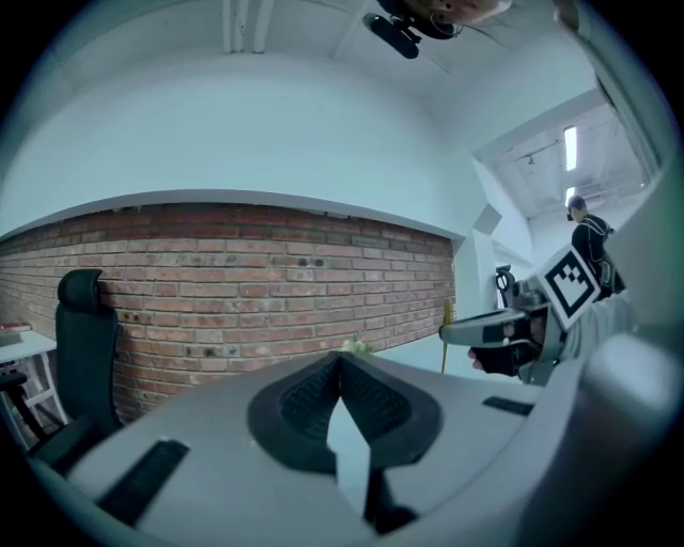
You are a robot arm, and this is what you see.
1. Which is further off, the surface at (x=485, y=287) or the surface at (x=276, y=194)? Reply in plain English.
Of the surface at (x=485, y=287) and the surface at (x=276, y=194), the one farther from the camera is the surface at (x=485, y=287).
2. What's the length of the vector from the surface at (x=276, y=194) to the surface at (x=454, y=356) (cm)? Reply in plain English.
Going straight from the surface at (x=276, y=194) to the surface at (x=454, y=356) covers 99.4 cm.
3. How far does the surface at (x=339, y=214) lie from the point of view of this shot (cm)? Reply in plain English.
The surface at (x=339, y=214) is at a depth of 75.0 cm.
